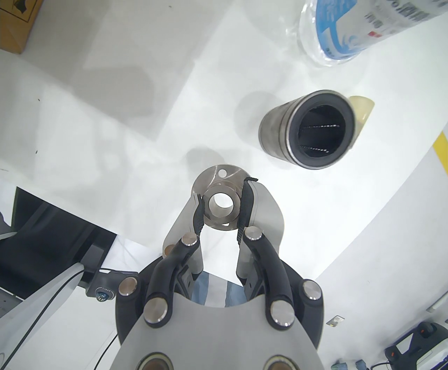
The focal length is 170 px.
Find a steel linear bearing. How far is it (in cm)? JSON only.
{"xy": [280, 132], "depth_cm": 11.9}
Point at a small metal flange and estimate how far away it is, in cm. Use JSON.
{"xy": [224, 213], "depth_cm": 12.5}
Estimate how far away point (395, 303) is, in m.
1.221
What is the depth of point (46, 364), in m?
1.111
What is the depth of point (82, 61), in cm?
14.5
